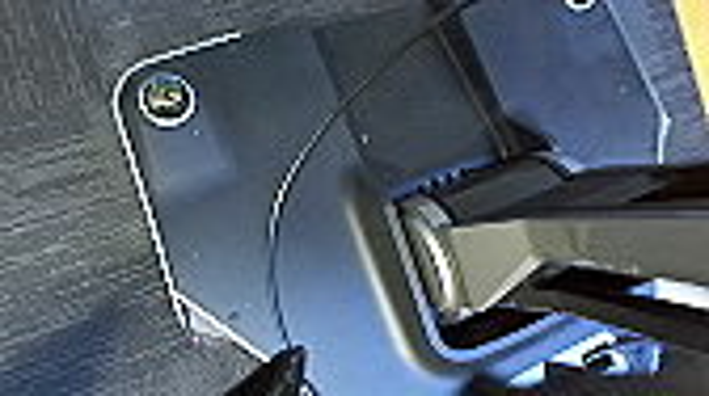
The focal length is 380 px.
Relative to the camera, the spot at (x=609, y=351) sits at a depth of 44 centimeters.
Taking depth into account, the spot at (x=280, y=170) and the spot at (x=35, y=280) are 50 centimeters apart.
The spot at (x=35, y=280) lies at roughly 61 centimeters from the camera.
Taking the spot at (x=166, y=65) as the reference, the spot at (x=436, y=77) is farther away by 9 centimeters.
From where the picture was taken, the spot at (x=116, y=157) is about 64 centimeters away.
